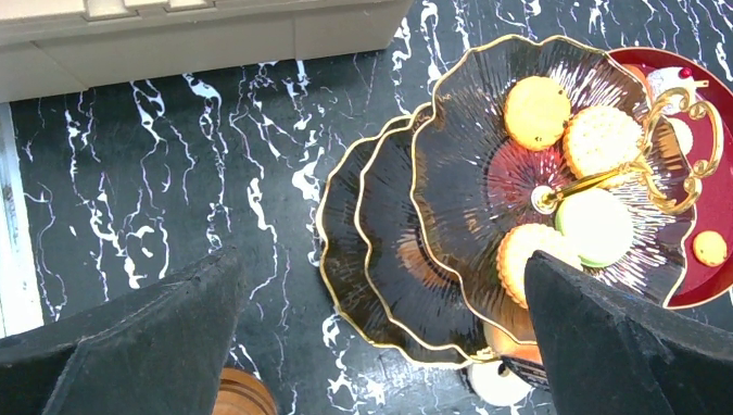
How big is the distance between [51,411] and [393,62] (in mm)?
491

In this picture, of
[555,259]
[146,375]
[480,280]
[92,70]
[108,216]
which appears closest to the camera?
[146,375]

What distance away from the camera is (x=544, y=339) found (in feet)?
0.423

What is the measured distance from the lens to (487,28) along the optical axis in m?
0.536

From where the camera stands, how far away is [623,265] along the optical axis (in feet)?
0.828

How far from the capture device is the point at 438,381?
47.6 cm

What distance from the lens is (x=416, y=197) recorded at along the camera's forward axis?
22.3 cm

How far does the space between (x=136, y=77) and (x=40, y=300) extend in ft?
0.732

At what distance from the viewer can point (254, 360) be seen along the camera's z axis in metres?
0.457

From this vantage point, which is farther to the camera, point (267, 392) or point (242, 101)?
point (242, 101)

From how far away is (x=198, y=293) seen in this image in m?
0.116

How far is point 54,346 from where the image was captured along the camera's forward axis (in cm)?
7.4

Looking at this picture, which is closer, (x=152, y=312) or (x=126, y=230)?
(x=152, y=312)

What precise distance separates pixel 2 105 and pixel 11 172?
0.065 metres

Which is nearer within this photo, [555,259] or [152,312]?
[152,312]

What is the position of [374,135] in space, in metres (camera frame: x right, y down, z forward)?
(0.009, -0.077, 0.501)

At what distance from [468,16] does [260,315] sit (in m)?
0.401

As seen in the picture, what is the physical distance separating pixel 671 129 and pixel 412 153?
163 millimetres

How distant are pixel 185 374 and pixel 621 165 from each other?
0.788 feet

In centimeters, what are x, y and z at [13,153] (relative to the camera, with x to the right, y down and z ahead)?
(-33.3, -5.1, 45.6)

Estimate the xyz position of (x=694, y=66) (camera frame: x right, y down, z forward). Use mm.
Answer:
(392, -168, 533)

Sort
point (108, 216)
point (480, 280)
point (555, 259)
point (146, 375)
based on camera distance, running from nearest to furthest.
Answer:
1. point (146, 375)
2. point (555, 259)
3. point (480, 280)
4. point (108, 216)

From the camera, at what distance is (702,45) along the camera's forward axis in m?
0.573
